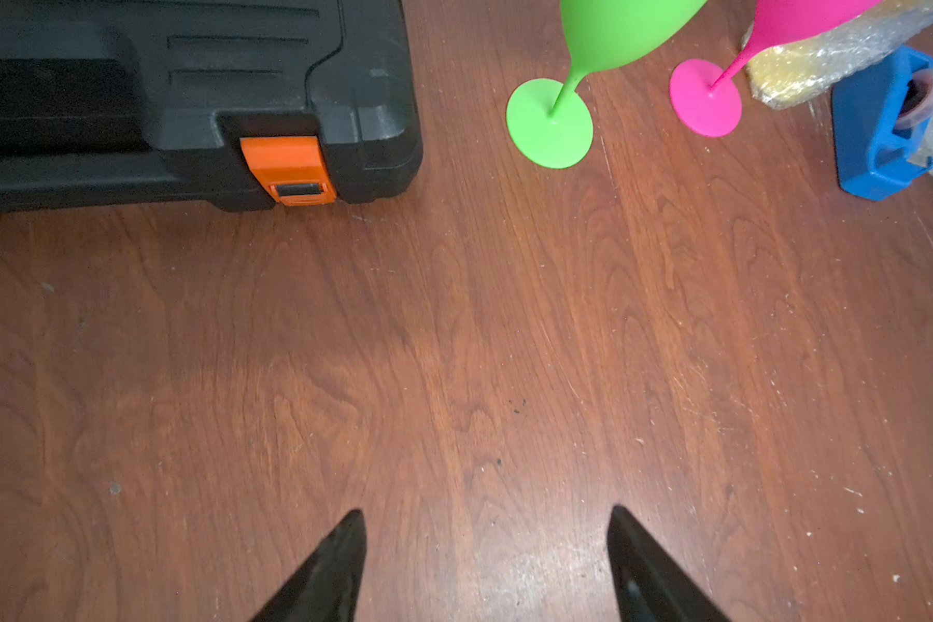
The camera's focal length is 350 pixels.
Q1. Give me the side offset to the black tool case at [188, 96], measured from the fingertips.
[A] 136mm to the left [B] 136mm to the right
A1. [A] 136mm to the left

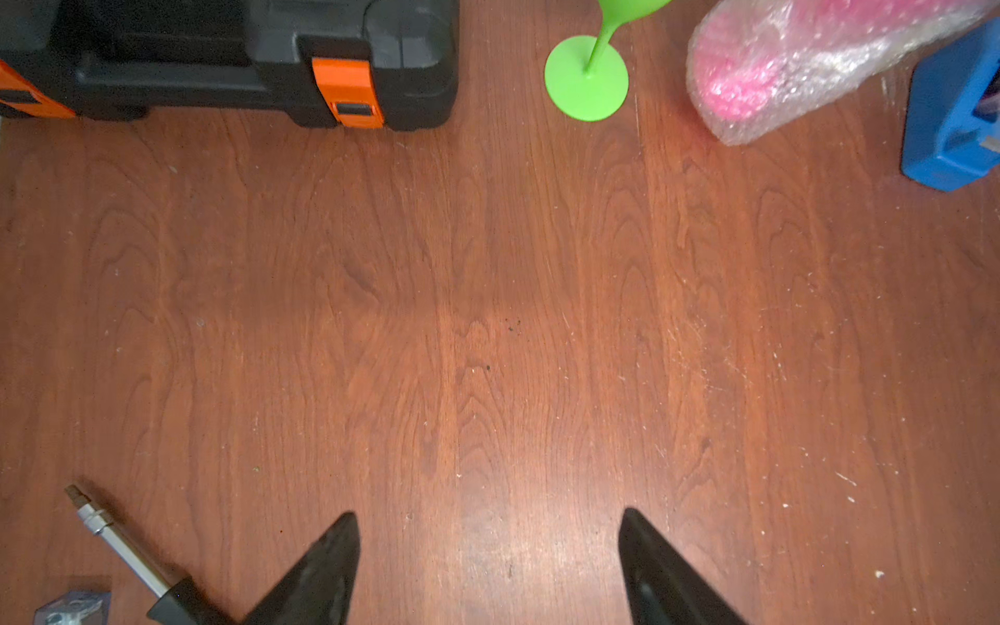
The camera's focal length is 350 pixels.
Q2. Give me the side offset to the screwdriver at [124, 547], measured from the fingertips.
[A] 245mm to the right [B] 245mm to the left
A2. [B] 245mm to the left

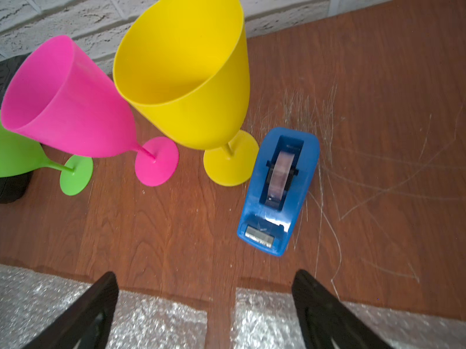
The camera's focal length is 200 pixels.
Q3. Give me the side offset to the blue dispenser at [278, 193], measured from the fingertips.
[A] 64mm to the right [B] 64mm to the left
A3. [A] 64mm to the right

